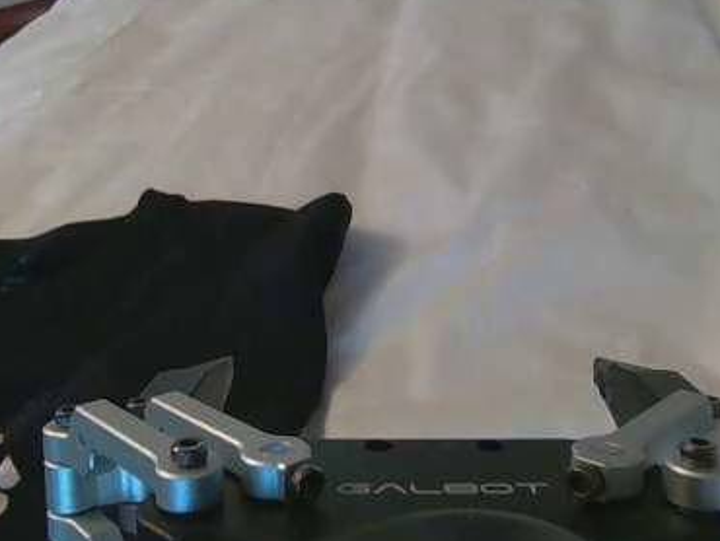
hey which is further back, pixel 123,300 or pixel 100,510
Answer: pixel 123,300
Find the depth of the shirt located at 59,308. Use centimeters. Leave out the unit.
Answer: 46.6
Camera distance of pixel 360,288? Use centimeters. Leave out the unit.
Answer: 41.9
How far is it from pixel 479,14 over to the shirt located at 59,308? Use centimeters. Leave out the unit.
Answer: 42.8
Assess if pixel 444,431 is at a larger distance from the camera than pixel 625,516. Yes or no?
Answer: Yes.
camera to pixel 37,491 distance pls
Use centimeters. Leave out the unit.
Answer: 35.2
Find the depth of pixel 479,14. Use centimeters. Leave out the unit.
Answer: 66.0
